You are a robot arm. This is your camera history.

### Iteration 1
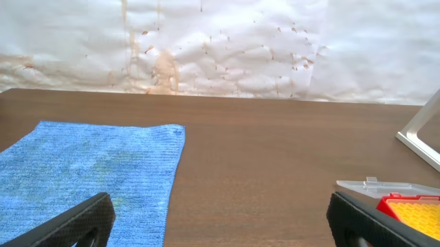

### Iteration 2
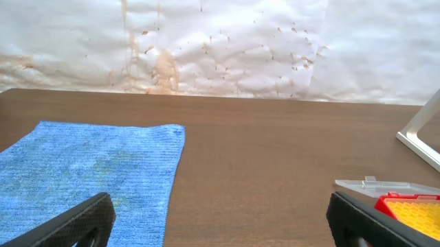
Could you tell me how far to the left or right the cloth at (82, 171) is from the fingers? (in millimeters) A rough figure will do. 217 millimetres left
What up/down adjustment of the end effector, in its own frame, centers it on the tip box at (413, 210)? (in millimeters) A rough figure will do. 136 millimetres down
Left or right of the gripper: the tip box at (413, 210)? right
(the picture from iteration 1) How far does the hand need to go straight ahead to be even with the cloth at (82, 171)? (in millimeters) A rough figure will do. 187 millimetres
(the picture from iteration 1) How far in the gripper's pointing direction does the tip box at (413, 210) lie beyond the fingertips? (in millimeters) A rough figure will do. 137 millimetres
